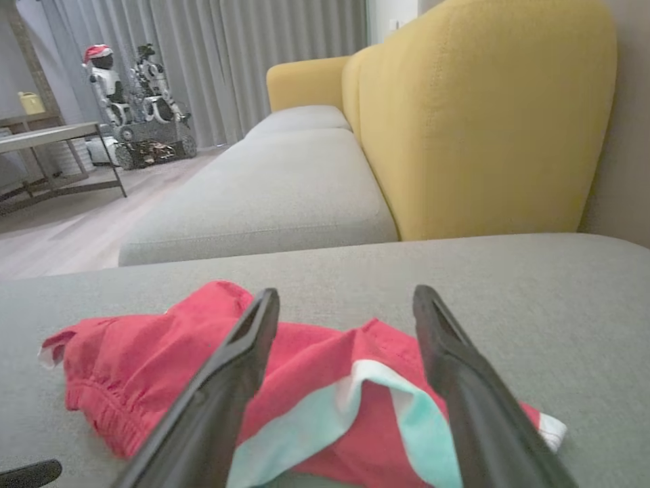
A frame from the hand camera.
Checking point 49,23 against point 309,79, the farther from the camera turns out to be point 49,23.
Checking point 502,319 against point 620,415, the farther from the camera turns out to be point 502,319.
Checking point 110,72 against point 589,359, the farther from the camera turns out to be point 110,72.
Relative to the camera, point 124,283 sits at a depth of 16.6 inches.
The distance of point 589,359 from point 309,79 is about 112.1 inches.
